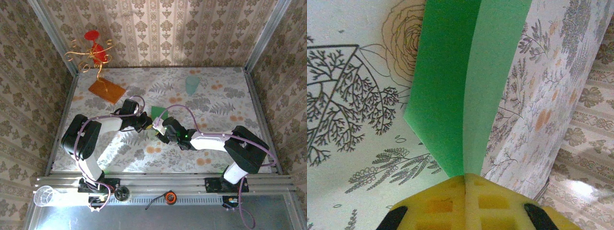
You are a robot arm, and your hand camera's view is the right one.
Operator: How far must you still advance to be level with the paper plane at (451, 91)?
Robot: 0.012m
Operator: What's the left-right separation from the fingertips to the paper plane at (451, 91)?
Robot: Left by 0.007m
Operator: How far above or below the gripper's pointing line does the paper plane at (451, 91) sit in the in-hand camera?
Robot: Up by 0.044m
